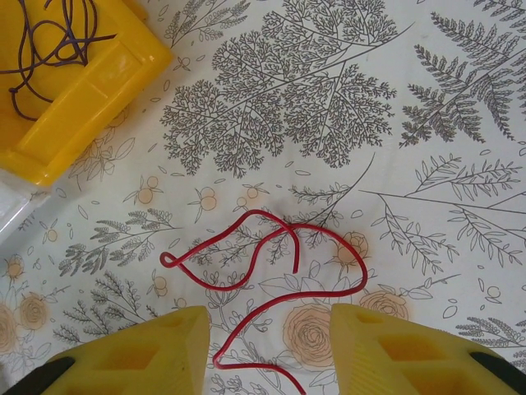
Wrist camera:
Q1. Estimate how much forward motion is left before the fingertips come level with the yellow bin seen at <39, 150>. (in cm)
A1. To be level with the yellow bin seen at <39, 150>, the gripper must still advance 11.5 centimeters.

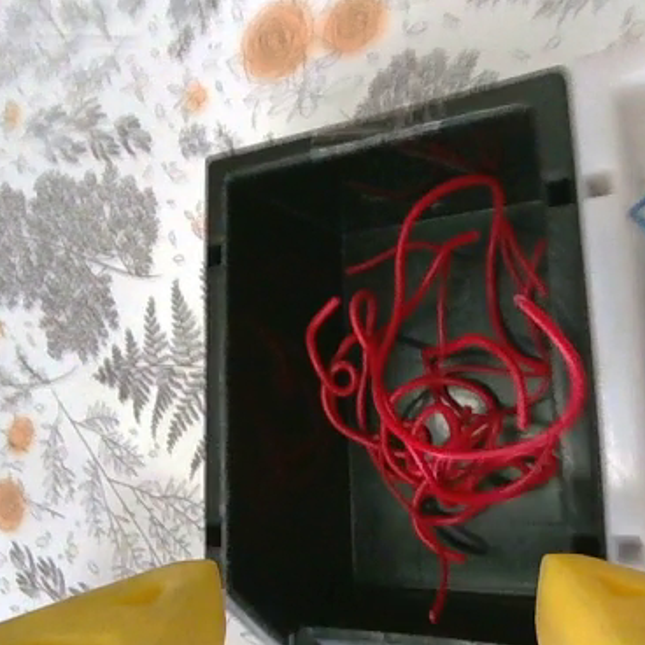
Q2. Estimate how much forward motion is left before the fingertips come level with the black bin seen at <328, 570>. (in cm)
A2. To be level with the black bin seen at <328, 570>, the gripper must still advance 12.5 centimeters.

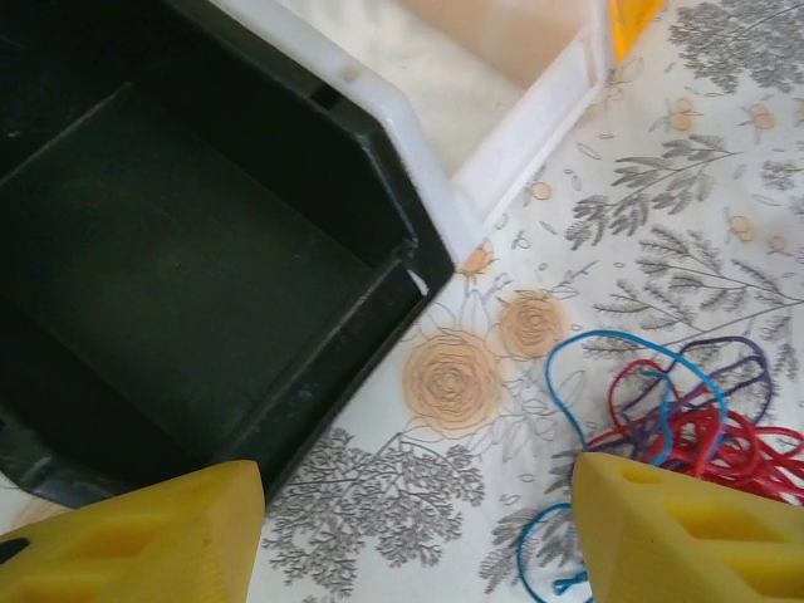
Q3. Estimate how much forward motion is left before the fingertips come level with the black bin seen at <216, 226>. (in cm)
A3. To be level with the black bin seen at <216, 226>, the gripper must still advance 12.4 centimeters.

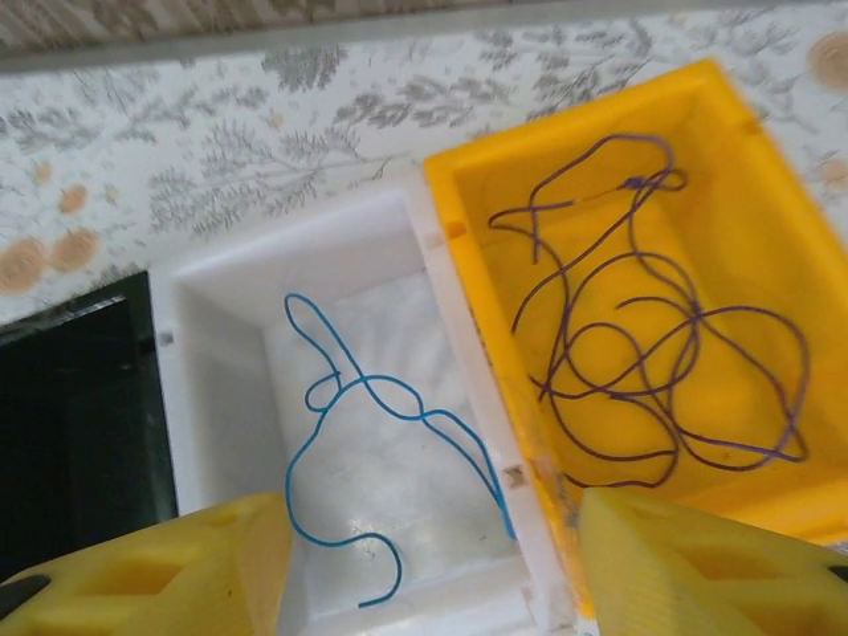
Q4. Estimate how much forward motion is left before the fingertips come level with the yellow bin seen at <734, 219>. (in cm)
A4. To be level with the yellow bin seen at <734, 219>, the gripper must still advance 13.0 centimeters.

